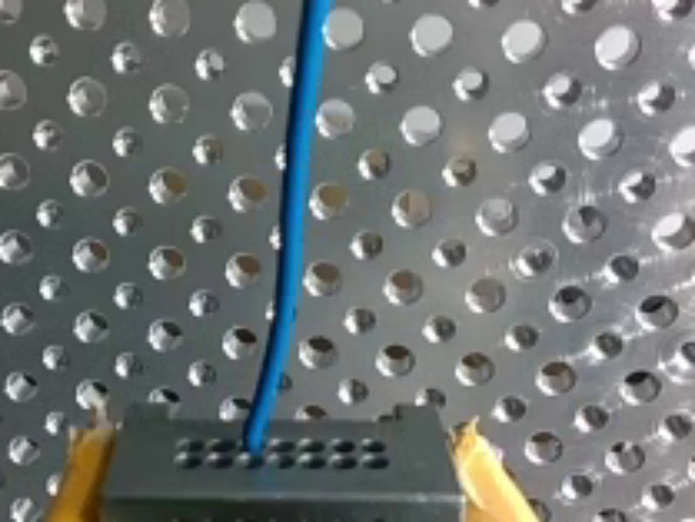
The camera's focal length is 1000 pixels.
depth from camera for pixel (566, 387)
(Unit: cm)
Approximately 25.8 centimeters
In the actual world, pixel (683, 307) is how far from pixel (48, 473), in cm?
Approximately 17.4 centimeters
Determine whether pixel (683, 307) is located at a distance greater than 10 centimeters from the camera.
Yes
How far back from the lens is pixel (533, 134), in cm?
Approximately 23.6 centimeters
distance from camera to pixel (128, 270), in cm?
Approximately 25.3 centimeters
How far is pixel (656, 277) from where the picture was taken, in cm?
Approximately 24.5 centimeters
What's the camera depth reading for pixel (653, 360), in cm?
Approximately 25.2 centimeters
Can you measure pixel (566, 387) to pixel (128, 270), in cm?
Approximately 11.6 centimeters
